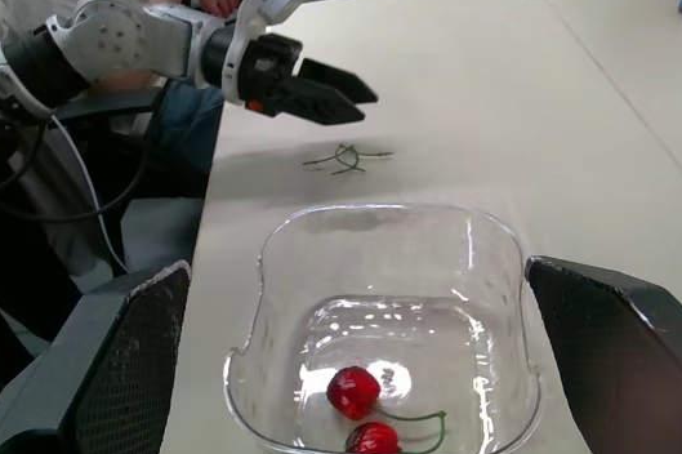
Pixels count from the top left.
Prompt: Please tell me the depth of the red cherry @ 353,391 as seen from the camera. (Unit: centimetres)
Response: Roughly 28.7 cm.

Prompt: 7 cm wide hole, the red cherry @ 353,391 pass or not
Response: Yep.

